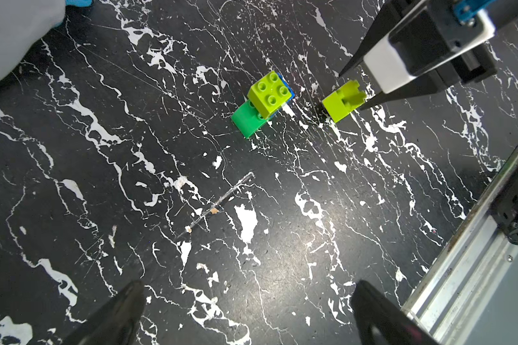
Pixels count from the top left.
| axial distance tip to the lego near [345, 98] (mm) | 212 |
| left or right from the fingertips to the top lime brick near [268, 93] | right |
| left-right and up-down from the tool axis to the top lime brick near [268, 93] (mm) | right: 18, up: 57 |
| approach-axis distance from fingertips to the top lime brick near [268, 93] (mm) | 163 |
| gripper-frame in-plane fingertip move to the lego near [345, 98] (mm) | right: 117, up: 44 |
